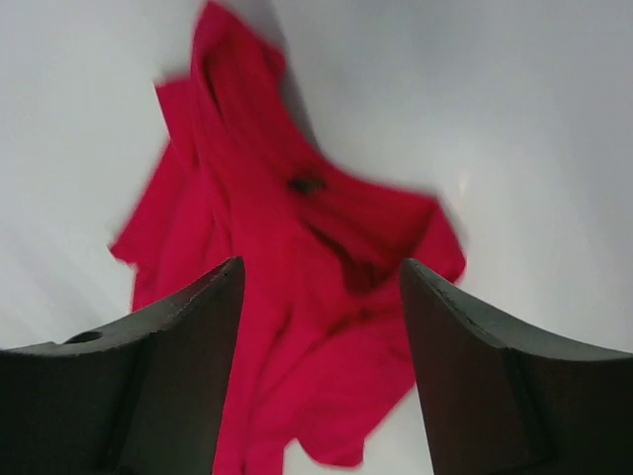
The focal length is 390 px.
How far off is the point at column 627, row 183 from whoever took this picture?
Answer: Maybe 20.0 centimetres.
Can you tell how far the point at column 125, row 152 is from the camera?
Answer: About 30.7 centimetres from the camera.
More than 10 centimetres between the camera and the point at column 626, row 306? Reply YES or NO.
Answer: YES.
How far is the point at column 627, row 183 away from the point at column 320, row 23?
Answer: approx 18.8 centimetres
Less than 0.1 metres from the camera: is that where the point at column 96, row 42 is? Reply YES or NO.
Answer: NO.
